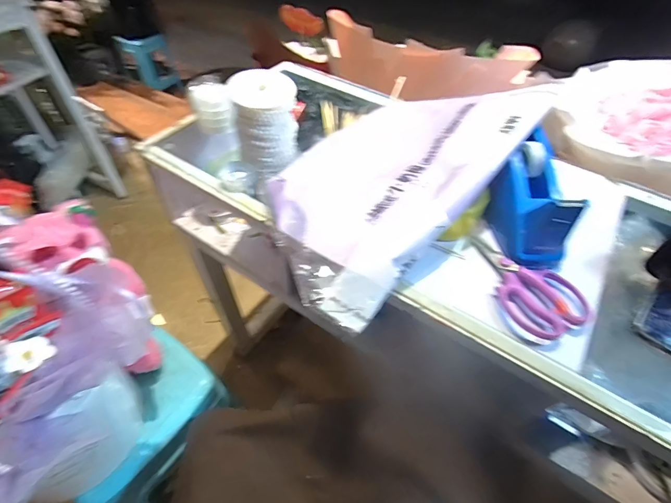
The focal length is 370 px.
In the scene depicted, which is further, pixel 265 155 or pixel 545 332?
pixel 265 155

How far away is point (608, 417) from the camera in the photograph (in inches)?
14.56

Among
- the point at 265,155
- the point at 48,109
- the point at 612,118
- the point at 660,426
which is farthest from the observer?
the point at 48,109

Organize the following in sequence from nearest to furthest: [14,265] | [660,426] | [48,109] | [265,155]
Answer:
1. [660,426]
2. [14,265]
3. [265,155]
4. [48,109]

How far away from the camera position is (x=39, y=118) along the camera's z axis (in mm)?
1506

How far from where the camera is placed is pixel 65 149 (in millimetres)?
1619

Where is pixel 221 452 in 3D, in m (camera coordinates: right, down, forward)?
(-0.156, 0.276, 0.505)

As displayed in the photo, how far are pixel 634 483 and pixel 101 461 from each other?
0.750 metres

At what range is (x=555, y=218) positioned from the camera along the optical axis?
423mm

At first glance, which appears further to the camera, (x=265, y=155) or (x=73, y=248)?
(x=265, y=155)

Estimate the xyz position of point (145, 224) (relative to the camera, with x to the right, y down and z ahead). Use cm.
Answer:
(-82.7, -11.7, 160.7)

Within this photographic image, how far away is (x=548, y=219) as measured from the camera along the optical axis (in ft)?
1.409

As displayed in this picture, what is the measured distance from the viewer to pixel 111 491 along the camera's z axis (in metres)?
0.593

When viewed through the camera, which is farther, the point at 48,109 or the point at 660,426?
the point at 48,109

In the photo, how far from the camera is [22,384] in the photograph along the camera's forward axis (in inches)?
14.63

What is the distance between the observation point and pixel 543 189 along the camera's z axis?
1.590 ft

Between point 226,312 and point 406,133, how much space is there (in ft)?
2.133

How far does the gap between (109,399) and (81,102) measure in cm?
159.7

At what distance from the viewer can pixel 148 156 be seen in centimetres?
59.8

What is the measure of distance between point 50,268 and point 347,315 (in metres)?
0.365

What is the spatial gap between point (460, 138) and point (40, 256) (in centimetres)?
56.3

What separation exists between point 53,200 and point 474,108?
5.187 ft

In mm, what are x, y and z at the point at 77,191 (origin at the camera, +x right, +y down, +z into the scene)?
(-1065, -248, 1522)
